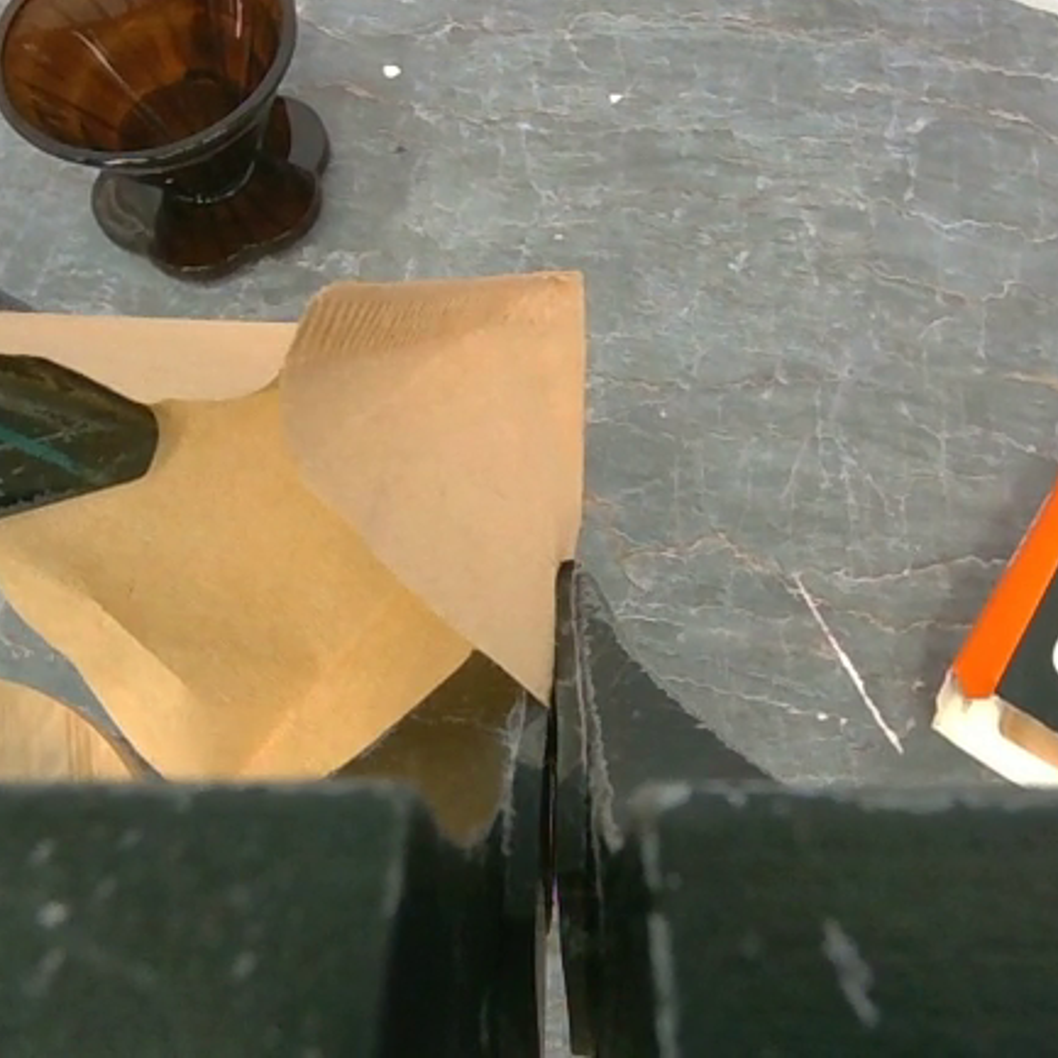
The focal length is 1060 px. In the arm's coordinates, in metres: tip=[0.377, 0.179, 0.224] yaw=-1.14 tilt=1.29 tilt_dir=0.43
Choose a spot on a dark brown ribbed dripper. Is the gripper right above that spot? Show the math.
Dark brown ribbed dripper: pixel (142, 42)
Where the gripper would land: (555, 593)
Offset right in the picture ≈ -0.161 m
Offset up in the picture ≈ 0.269 m
Picture right, in the arm's axes = (cos(yaw), sin(yaw)) = (cos(-1.14), sin(-1.14)) = (0.418, -0.909)
Picture up, in the arm's axes = (-sin(yaw), cos(yaw)) = (0.909, 0.418)
Move = offset right · picture right + offset up · picture up = -0.161 · (0.418, -0.909) + 0.269 · (0.909, 0.418) = (0.177, 0.259) m
Target = tip + move = (0.377, 0.179) + (0.177, 0.259) = (0.554, 0.438) m
Distance to move = √(0.177² + 0.259²) = 0.314 m
Lined up (within 0.02 m)? 0.314 ≥ 0.02, so no
